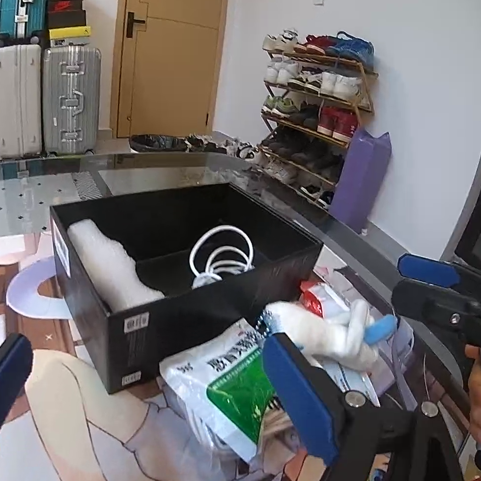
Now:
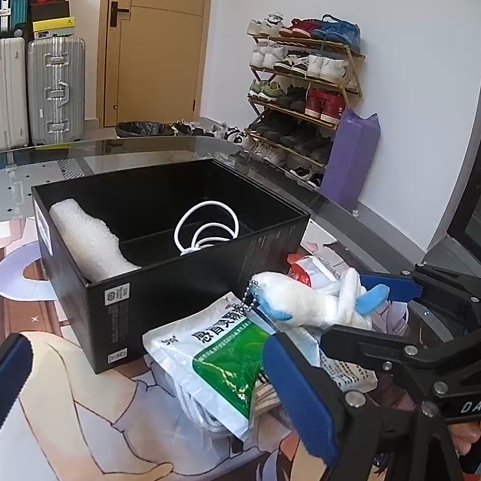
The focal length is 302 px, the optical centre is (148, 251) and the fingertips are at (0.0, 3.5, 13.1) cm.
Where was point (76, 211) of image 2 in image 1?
[94, 232]
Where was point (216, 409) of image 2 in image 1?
[226, 434]
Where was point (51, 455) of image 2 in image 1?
[63, 472]
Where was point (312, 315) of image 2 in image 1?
[322, 346]
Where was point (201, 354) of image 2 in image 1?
[215, 383]
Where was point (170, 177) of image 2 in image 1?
[186, 200]
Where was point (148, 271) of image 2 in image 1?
[167, 300]
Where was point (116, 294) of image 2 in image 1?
[135, 322]
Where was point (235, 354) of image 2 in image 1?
[247, 382]
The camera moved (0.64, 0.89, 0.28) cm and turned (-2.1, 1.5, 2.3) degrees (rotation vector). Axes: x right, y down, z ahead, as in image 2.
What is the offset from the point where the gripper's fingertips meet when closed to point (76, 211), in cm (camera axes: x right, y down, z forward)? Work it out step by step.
Match in image 1: (94, 232)
Lens distortion: too large to triangulate
Depth by eye ≈ 21.0 cm
Right of the camera = (x − centre x) × depth / focal length = (76 − 148) × 21.0 / 302 = -5.0 cm
Down from the camera = (y − centre y) × depth / focal length = (211 − 251) × 21.0 / 302 = -2.8 cm
From the fingertips = (right, down, depth) − fingertips = (-5.0, -2.8, 21.0) − (0.0, 3.5, 13.1) = (-5.0, -6.3, 7.9) cm
Between the fingers? no
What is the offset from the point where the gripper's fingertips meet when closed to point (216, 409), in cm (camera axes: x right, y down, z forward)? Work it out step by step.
Match in image 1: (226, 434)
Lens distortion: too large to triangulate
Depth by eye ≈ 12.2 cm
Right of the camera ≈ 3.1 cm
Down from the camera ≈ 7.2 cm
From the fingertips = (right, down, depth) − fingertips = (3.1, 7.2, 12.2) − (0.0, 3.5, 13.1) = (3.1, 3.7, -0.9) cm
Between the fingers? no
